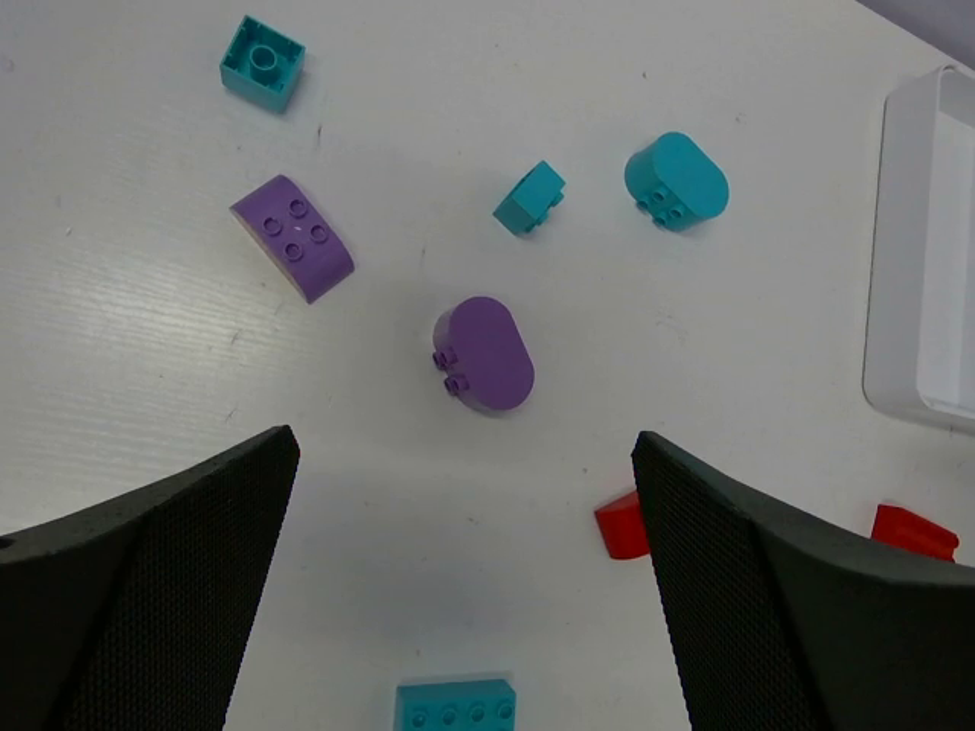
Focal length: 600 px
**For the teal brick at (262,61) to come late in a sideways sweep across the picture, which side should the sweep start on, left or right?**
right

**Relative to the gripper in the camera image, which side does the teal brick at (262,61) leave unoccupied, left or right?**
right

